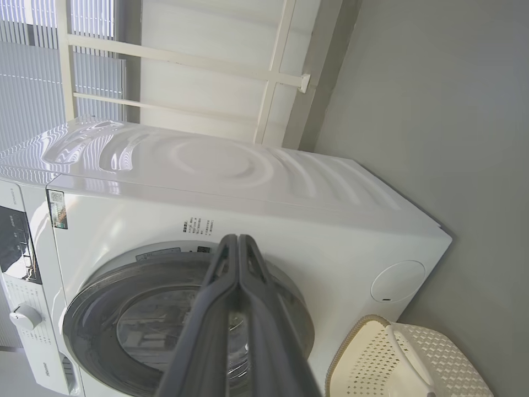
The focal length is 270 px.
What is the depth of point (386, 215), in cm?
50.4
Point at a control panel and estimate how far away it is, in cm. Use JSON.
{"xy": [9, 242], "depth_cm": 43.9}
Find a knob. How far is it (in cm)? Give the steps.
Location: (25, 316)
Edge pixels: (15, 307), (35, 327)
Size in the image = √((35 − 15)² + (327 − 307)²) = 28 px
True size ≈ 5.3 cm
Distance = focal length × true size ÷ size in the image = 270 × 5.3 ÷ 28 = 51.1 cm
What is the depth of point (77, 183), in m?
0.410
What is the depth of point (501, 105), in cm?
41.6
